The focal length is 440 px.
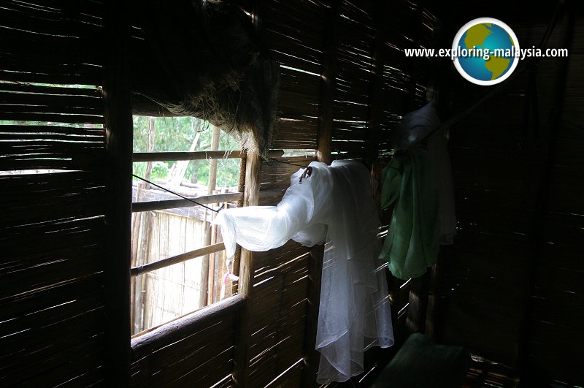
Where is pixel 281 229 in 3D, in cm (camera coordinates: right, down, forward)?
(-6, 19, 231)

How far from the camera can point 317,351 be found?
3.50 m

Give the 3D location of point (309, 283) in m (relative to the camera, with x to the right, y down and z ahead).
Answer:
(0.13, 0.68, 3.35)

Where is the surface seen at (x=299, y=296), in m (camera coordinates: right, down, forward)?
(0.06, 0.75, 3.24)

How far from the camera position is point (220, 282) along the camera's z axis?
4531 millimetres

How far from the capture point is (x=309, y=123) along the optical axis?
3.00m

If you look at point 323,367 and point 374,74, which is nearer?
point 323,367

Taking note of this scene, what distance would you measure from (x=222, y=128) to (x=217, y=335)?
1.16 m

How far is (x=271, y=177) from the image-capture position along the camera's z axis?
8.97ft

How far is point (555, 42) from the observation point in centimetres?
441

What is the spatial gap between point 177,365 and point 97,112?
1.29 metres

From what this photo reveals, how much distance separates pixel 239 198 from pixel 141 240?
2668 mm

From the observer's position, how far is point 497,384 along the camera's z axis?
15.1 ft

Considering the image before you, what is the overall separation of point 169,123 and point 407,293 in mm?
3381

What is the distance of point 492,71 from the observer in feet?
15.6

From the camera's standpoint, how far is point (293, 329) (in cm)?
321

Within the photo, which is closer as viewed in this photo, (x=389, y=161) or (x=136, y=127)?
(x=389, y=161)

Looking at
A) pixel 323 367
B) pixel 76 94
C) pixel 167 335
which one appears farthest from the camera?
pixel 323 367

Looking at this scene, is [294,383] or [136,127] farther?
[136,127]

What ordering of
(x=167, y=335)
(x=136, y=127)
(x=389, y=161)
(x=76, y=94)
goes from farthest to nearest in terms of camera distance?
(x=136, y=127) > (x=389, y=161) > (x=167, y=335) > (x=76, y=94)

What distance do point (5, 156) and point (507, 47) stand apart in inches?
187

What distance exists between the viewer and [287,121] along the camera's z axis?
275 centimetres

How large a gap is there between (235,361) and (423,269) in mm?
1761
